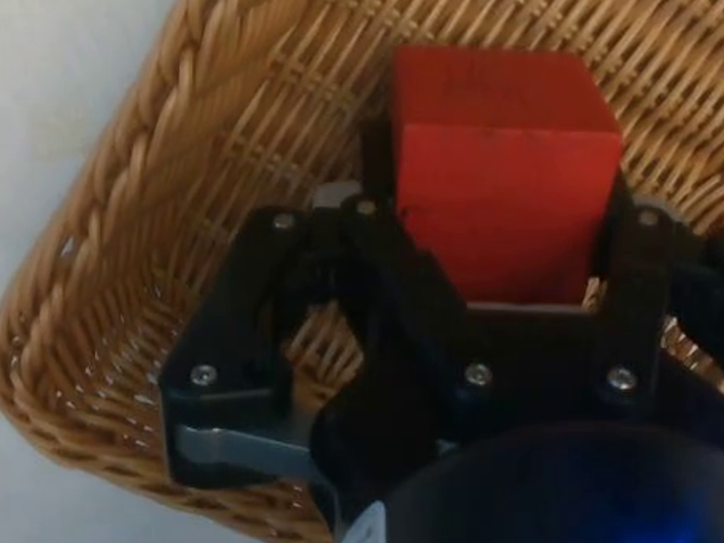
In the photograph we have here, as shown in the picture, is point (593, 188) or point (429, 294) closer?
point (429, 294)

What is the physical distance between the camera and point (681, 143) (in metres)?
0.282

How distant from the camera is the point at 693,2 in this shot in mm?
260

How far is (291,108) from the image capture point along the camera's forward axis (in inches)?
10.79

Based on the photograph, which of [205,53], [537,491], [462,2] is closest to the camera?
[537,491]

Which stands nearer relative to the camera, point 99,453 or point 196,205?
point 99,453

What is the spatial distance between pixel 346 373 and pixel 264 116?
0.291ft

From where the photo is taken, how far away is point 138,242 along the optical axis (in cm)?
27.5

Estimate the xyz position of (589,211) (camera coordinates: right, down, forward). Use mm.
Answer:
(46, -12, 197)

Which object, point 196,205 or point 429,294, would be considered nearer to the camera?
point 429,294

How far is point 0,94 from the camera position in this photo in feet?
0.930

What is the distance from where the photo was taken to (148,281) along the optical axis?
0.976 feet

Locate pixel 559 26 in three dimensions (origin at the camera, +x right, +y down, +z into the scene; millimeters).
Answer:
(53, -66, 263)

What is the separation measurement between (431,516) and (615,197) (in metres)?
0.105

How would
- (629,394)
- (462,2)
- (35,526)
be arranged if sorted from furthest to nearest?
(35,526)
(462,2)
(629,394)

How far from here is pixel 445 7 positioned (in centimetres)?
26.2

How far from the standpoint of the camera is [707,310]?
0.613 ft

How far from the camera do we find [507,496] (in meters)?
0.113

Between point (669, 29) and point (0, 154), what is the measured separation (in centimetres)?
19.6

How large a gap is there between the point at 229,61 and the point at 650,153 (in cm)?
12.6

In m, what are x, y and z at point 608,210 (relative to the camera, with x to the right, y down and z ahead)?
(0.051, -0.012, 0.198)

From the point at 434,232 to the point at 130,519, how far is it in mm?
223

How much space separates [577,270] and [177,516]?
0.222 metres
